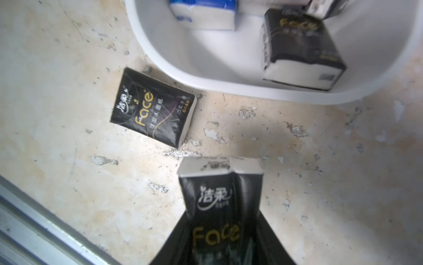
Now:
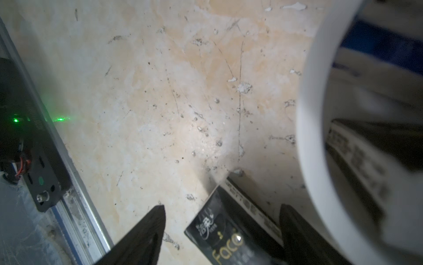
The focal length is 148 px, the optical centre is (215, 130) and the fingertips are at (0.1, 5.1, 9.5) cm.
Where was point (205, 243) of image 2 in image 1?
[127, 116]
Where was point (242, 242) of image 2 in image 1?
[152, 96]
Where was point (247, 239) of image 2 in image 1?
[155, 92]
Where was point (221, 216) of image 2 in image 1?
[133, 86]
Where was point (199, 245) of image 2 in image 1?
[124, 121]
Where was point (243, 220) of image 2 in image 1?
[150, 82]
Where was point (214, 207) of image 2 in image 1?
[126, 82]
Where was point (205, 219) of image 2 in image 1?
[122, 95]
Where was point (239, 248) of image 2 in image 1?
[152, 102]
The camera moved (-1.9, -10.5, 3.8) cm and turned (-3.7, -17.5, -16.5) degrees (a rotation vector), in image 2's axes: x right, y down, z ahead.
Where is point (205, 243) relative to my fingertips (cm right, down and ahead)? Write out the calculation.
In image 1: (127, 116)
Lens distortion: small
Corrected for the turn = (127, 116) rotated by (3.7, 17.5, 16.5) degrees = (187, 93)
Shift in y = 93 − 243 = -150 px
Pixels from centre = 93 − 130 = -37 px
Depth = (focal length × move down − pixels from centre × move ahead) ÷ shift = (148 × (-10.5) − (-37) × 3.8) ÷ (-150) = (-1554 − (-140.6)) ÷ (-150) = -1413.4 ÷ (-150) = 9.4 cm
Right of the camera ≈ -0.7 cm
Down from the camera ≈ 6.7 cm
From the fingertips = (right, down, depth) − fingertips = (-0.7, 6.7, 9.4) − (0.1, 5.1, 9.5) = (-0.8, 1.6, -0.1) cm
Is that point where the fingertips would close? maybe
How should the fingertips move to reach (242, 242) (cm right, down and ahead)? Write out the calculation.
In image 1: (152, 96)
Lens distortion: small
Corrected for the turn = (152, 96) rotated by (3.7, 17.5, 16.5) degrees = (212, 79)
Shift in y = 79 − 242 = -163 px
Pixels from centre = 79 − 130 = -51 px
Depth = (focal length × move down − pixels from centre × move ahead) ÷ shift = (148 × (-10.5) − (-51) × 3.8) ÷ (-163) = (-1554 − (-193.8)) ÷ (-163) = -1360.2 ÷ (-163) = 8.3 cm
Right of the camera ≈ 1.5 cm
Down from the camera ≈ 5.9 cm
From the fingertips = (right, down, depth) − fingertips = (1.5, 5.9, 8.3) − (0.1, 5.1, 9.5) = (1.4, 0.8, -1.2) cm
Is that point where the fingertips would close? yes
